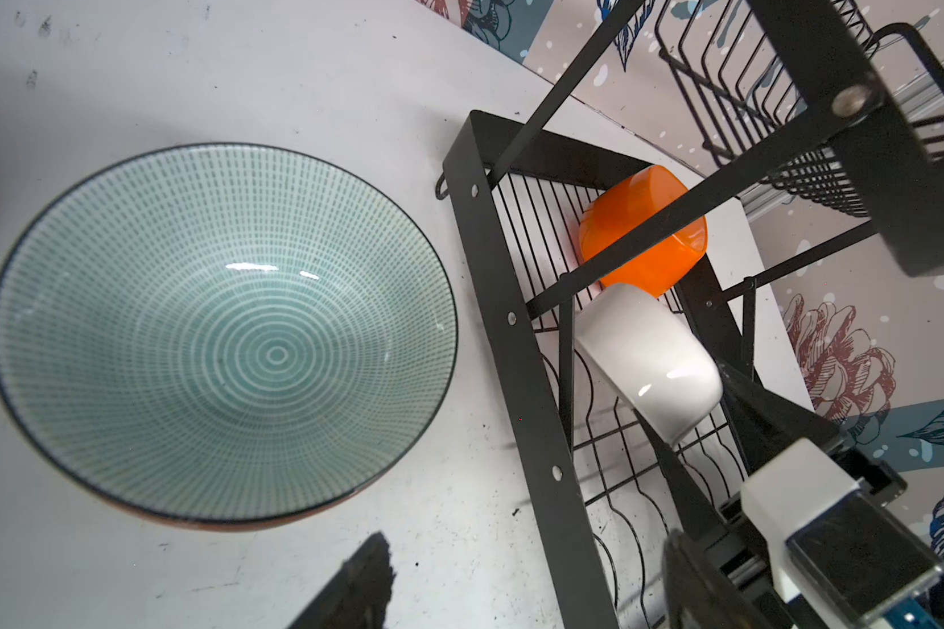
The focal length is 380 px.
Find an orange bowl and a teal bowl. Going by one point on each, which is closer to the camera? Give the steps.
Orange bowl: pixel (626, 205), depth ≈ 34.7 cm
Teal bowl: pixel (225, 321), depth ≈ 14.6 cm
Comparison: 14.6 < 34.7
Closer: teal bowl
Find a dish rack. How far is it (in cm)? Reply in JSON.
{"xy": [850, 136], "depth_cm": 12.2}
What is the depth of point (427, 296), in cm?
15.8
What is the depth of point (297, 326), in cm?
16.5
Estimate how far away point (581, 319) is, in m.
0.24
